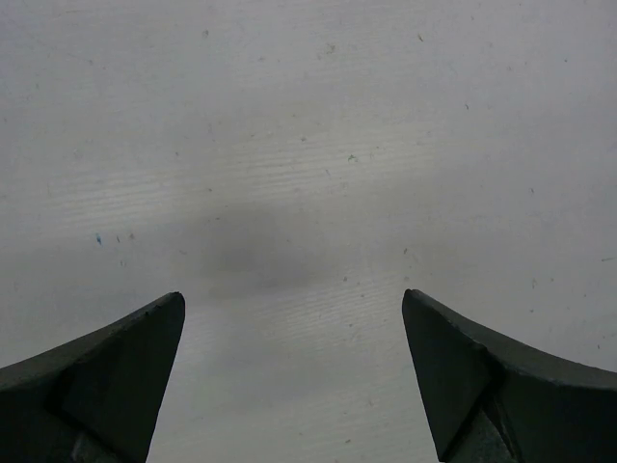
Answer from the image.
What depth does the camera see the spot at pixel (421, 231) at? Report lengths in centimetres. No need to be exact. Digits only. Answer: 25
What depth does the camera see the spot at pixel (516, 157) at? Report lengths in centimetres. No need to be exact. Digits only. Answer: 26
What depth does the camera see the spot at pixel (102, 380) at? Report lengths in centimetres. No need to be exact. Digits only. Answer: 9
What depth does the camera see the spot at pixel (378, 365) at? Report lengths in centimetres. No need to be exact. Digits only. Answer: 25
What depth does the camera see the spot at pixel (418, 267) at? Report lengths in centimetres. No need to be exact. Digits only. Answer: 25
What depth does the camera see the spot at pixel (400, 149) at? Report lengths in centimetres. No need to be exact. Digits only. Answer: 24
